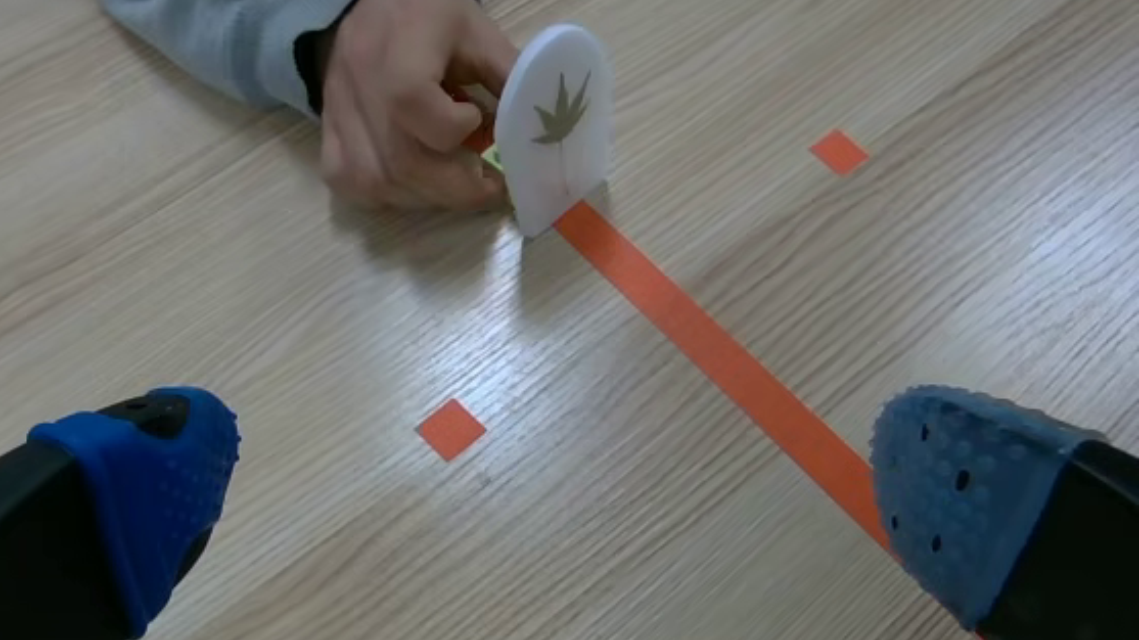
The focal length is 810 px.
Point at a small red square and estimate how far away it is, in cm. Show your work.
Pixel: (450, 430)
Endpoints: (431, 447), (469, 413)
Size in pixels = sqrt((469 - 431)^2 + (447 - 413)^2) = 51 px
Real size: about 2.0 cm
Depth = focal length * real size / size in pixels = 810 * 2.0 / 51 = 31.8 cm
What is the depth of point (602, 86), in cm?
31.2
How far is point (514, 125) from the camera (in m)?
0.289
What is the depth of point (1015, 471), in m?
0.083
